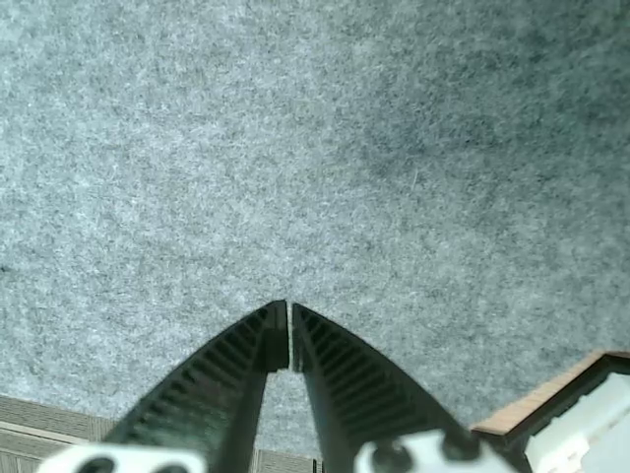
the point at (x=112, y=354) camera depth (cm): 22
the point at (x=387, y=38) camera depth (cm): 16
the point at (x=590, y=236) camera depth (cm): 17
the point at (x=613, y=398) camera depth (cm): 18
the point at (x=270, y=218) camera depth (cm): 19
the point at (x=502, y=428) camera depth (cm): 21
